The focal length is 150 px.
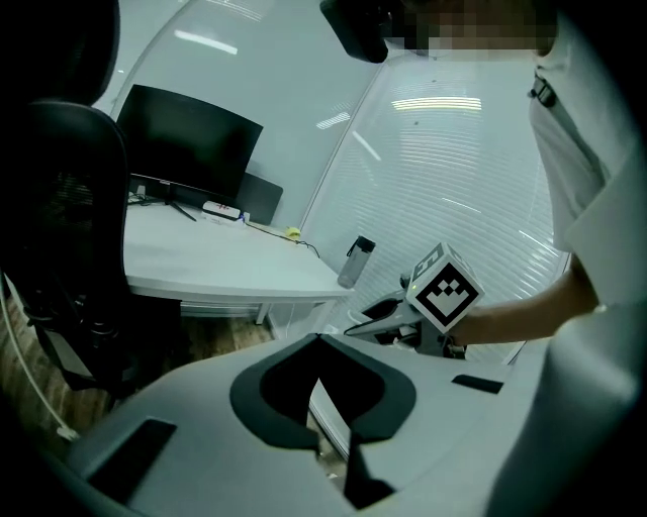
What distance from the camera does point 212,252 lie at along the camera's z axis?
0.399 metres

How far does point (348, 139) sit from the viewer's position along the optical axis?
0.855 m

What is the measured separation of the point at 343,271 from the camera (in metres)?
0.594

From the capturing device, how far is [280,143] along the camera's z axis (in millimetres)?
718

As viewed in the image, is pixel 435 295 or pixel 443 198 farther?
pixel 443 198

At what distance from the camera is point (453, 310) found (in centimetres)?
12.2

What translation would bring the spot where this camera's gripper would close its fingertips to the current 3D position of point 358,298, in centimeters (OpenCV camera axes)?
(15.6, 12.0, 55.8)

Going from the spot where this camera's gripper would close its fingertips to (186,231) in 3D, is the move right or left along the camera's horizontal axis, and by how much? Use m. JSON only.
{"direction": "left", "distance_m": 0.470}

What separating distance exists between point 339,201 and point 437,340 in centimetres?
82.3

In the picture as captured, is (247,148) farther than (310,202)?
No

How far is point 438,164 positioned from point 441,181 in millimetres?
84

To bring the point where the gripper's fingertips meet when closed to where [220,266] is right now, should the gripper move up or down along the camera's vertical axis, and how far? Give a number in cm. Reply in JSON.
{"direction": "up", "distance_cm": 3.7}

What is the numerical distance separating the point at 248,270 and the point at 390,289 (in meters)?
0.512

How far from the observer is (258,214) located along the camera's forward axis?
821mm

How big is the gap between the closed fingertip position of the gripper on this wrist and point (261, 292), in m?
0.312

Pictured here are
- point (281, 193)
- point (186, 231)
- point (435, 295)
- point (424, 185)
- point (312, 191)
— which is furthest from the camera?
point (312, 191)

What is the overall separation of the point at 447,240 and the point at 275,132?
0.956 meters

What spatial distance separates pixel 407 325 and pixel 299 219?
38.23 inches

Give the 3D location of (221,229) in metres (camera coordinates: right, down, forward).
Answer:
(-0.419, -0.128, 0.567)

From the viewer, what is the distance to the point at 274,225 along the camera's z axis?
95.1 centimetres

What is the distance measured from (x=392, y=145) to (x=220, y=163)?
0.806m

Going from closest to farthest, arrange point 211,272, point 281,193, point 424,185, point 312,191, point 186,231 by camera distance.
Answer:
point 211,272 < point 186,231 < point 424,185 < point 281,193 < point 312,191

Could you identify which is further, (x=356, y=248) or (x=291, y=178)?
(x=291, y=178)

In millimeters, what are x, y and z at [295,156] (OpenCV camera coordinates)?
(-156, -621, 799)

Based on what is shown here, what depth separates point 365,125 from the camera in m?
0.759

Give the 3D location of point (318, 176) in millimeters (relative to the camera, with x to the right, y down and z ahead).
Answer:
(-20, -559, 939)

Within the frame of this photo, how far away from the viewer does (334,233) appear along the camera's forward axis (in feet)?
2.760
